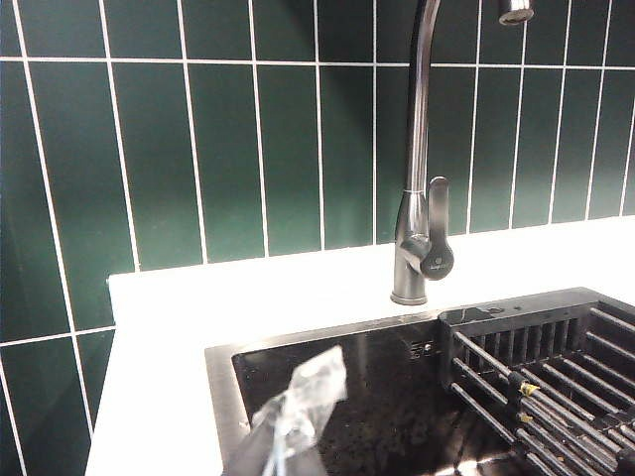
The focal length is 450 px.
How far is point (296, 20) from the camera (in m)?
0.524
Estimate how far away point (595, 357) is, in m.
0.550
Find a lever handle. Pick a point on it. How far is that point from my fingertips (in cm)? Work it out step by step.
Where the fingertips would meet: at (282, 419), depth ~ 9.5 cm
Lever handle: at (438, 265), depth ~ 49.3 cm
Ahead = object depth - fingertip depth = 49.3 - 9.5 = 39.8 cm
Right of the fingertips ~ 13.2 cm
Down from the fingertips ~ -0.9 cm
Total distance = sqrt(ahead**2 + right**2 + down**2) = sqrt(39.8**2 + 13.2**2 + (-0.9)**2) = 41.9 cm
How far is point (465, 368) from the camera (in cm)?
48.1
